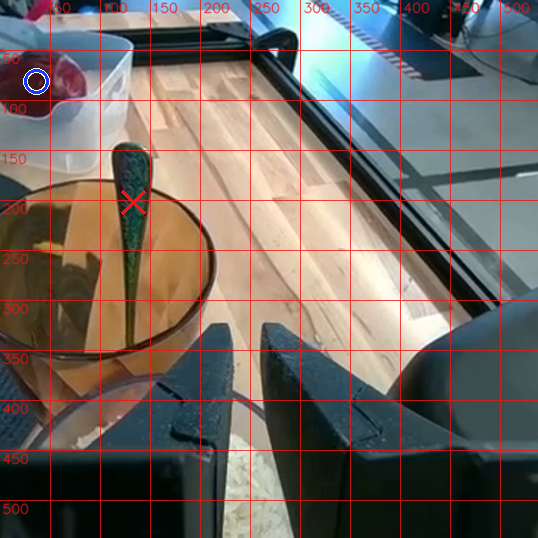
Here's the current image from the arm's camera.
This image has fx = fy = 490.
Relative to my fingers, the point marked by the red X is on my left.
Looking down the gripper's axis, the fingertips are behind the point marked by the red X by 10.5 cm.
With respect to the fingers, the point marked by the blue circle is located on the left.
